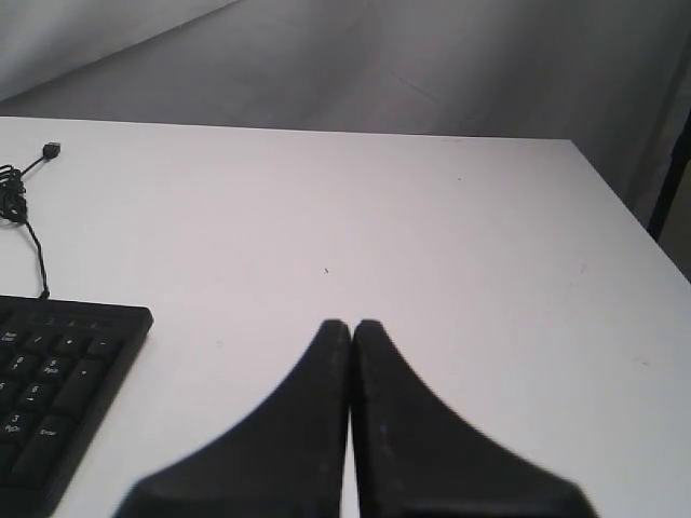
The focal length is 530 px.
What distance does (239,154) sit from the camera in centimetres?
59.8

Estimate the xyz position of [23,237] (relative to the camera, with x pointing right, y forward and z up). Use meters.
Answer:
(-0.266, 0.446, 0.000)

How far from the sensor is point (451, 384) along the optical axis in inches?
13.14

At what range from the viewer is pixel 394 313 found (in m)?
0.39

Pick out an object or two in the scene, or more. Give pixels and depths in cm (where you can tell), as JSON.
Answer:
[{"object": "cable plug", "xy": [49, 147]}, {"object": "keyboard", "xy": [54, 378], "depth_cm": 30.2}, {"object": "dark stand", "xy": [672, 174], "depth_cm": 86.6}]

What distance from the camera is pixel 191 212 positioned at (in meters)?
0.49

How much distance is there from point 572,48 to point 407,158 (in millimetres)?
398

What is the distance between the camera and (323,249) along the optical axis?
45.0cm

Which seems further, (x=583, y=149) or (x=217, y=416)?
(x=583, y=149)

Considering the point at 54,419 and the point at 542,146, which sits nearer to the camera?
the point at 54,419

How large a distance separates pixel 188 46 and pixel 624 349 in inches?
28.31

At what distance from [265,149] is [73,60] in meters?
0.41

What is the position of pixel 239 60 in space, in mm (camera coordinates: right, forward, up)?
(-163, 826, 274)

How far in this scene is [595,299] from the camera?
0.41 meters

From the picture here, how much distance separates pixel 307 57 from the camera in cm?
82.5

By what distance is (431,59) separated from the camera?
0.82 m

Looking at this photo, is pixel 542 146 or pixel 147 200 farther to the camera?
pixel 542 146

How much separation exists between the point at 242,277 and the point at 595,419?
0.848 ft
